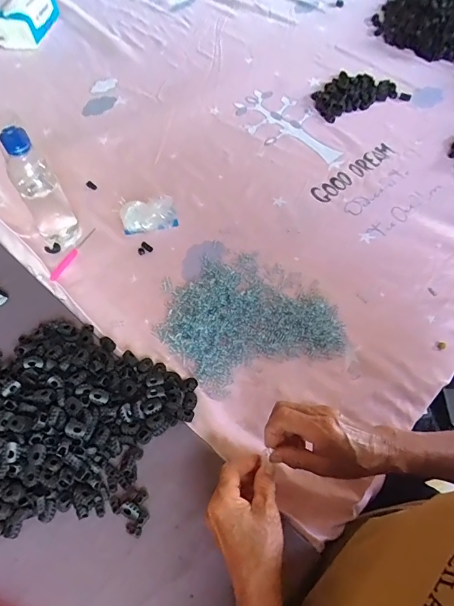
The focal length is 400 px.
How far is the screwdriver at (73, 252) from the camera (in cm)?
60.9
